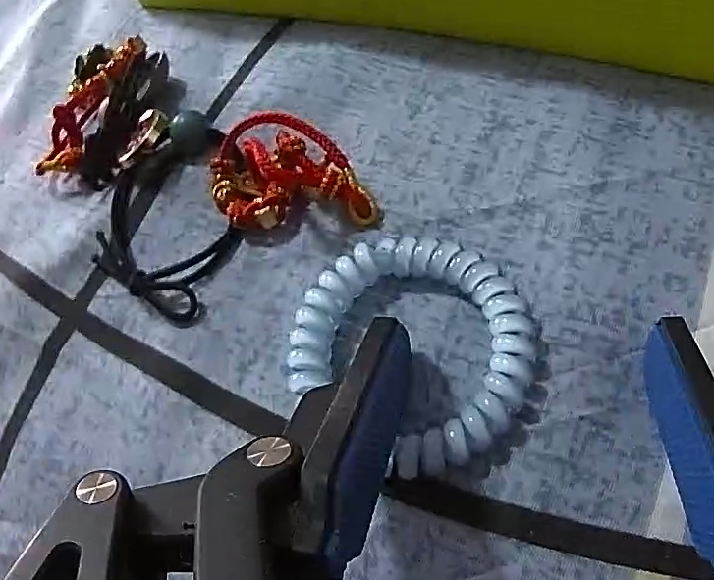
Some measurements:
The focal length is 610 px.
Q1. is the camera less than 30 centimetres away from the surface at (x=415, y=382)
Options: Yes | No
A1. Yes

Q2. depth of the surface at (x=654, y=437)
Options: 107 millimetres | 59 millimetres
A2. 107 millimetres

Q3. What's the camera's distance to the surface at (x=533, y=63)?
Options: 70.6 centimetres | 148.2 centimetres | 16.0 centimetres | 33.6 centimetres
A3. 16.0 centimetres

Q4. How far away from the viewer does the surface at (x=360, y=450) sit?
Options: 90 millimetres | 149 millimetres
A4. 90 millimetres

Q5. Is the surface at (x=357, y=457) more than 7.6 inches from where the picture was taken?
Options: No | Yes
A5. No

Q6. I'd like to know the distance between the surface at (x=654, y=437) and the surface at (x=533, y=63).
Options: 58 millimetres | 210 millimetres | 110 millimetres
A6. 110 millimetres

